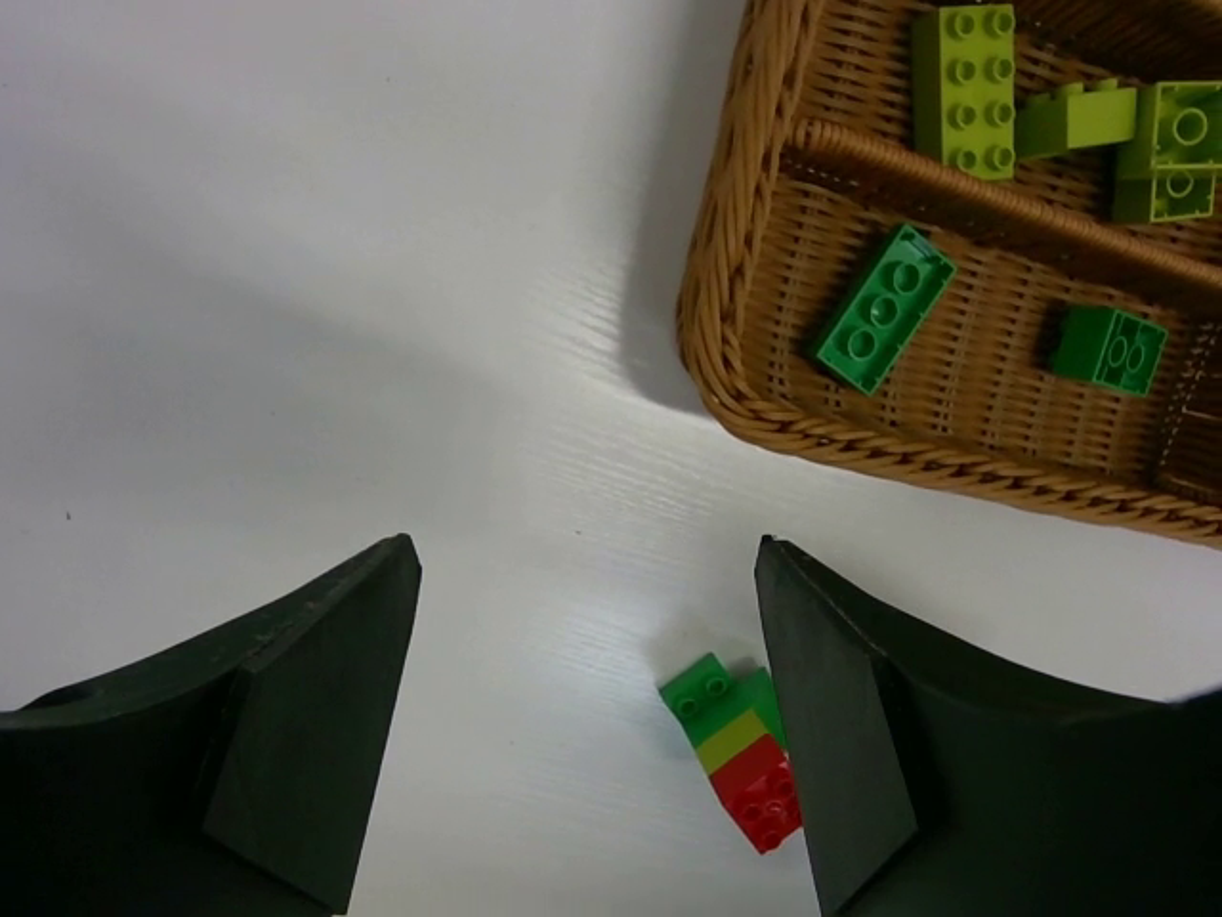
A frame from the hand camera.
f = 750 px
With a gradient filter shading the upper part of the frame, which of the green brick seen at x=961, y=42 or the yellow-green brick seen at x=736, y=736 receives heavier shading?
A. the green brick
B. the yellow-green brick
A.

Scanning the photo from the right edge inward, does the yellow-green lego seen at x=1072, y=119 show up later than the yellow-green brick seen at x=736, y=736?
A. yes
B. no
B.

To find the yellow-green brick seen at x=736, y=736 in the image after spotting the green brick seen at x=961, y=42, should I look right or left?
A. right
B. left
B.

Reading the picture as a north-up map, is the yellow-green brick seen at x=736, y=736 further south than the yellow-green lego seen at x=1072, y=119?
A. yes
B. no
A.

